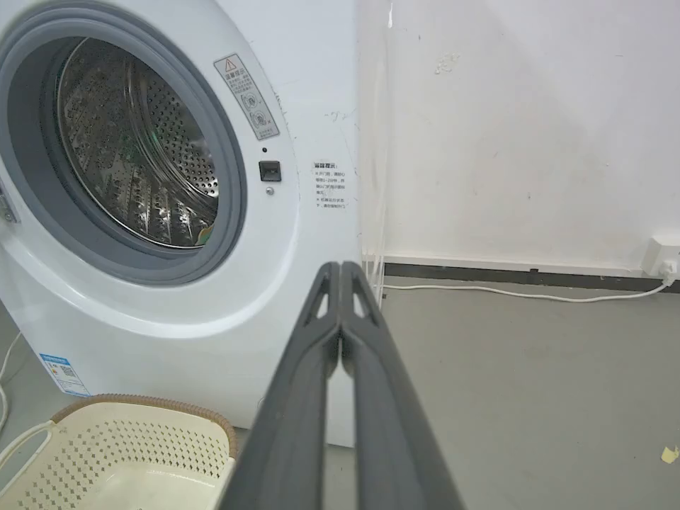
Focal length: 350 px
Would you say the point at (467, 81) sits under 50 inches away from the camera? Format: JSON
Answer:
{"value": true}
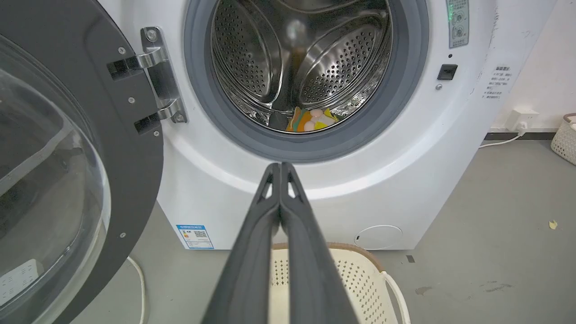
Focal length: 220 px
Would you say the point at (434, 116) sits under 30 inches away from the camera? Format: JSON
Answer:
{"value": true}
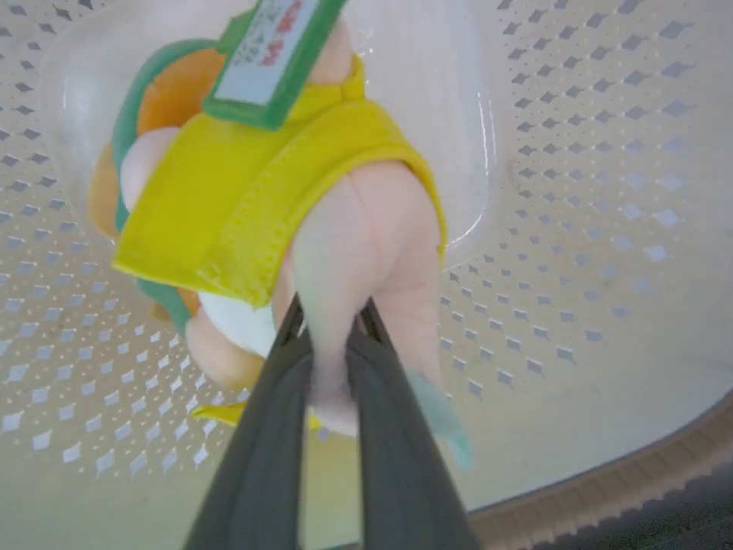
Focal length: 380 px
Would you say the point at (69, 309) sits under 16 inches away from the camera? Format: JSON
Answer:
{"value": true}
